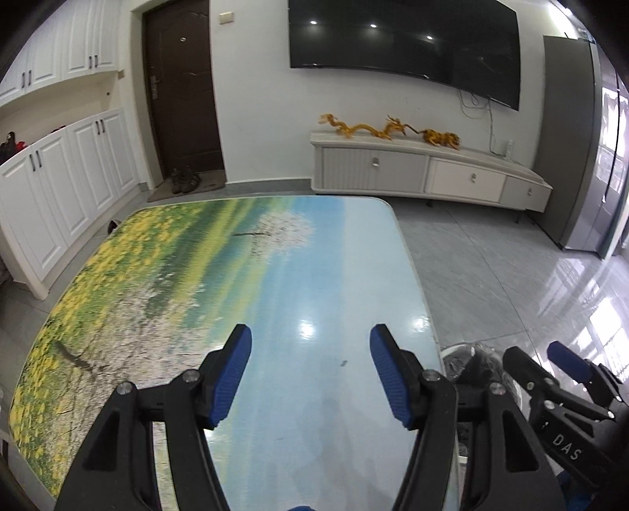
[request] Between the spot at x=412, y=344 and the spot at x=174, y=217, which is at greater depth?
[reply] spot at x=174, y=217
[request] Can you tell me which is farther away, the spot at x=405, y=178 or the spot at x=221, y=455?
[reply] spot at x=405, y=178
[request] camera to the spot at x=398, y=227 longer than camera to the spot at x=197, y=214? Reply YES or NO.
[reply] NO.
